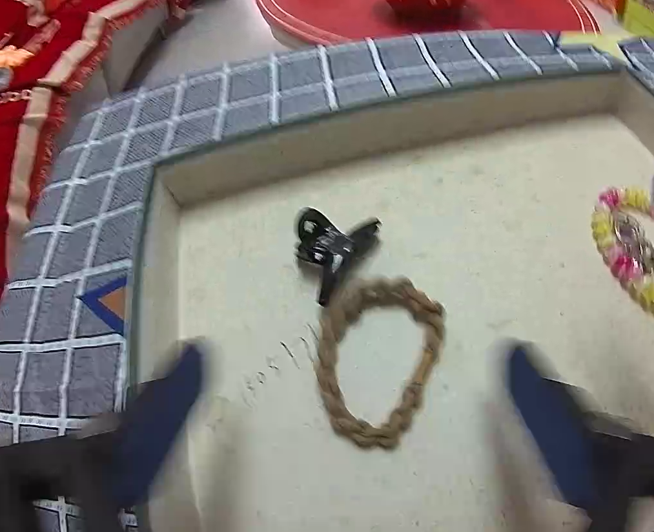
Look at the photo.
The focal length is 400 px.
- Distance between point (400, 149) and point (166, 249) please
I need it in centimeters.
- 12.9 centimeters
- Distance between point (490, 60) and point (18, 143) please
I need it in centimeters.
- 89.3 centimeters
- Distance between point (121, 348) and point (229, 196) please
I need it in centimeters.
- 9.6 centimeters
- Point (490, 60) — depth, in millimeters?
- 252 millimeters
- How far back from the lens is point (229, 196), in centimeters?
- 20.4 centimeters
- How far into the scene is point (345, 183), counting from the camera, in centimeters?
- 19.5 centimeters
